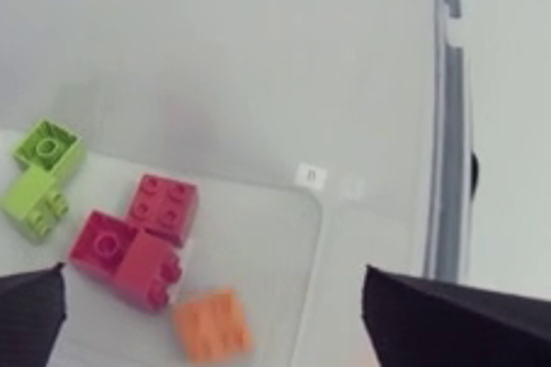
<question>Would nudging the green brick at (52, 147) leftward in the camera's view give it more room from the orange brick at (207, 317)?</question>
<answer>yes</answer>
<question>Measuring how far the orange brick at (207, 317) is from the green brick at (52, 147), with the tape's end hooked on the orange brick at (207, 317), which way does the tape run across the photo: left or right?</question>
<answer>left</answer>
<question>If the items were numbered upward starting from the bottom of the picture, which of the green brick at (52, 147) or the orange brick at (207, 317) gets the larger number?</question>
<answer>the green brick</answer>
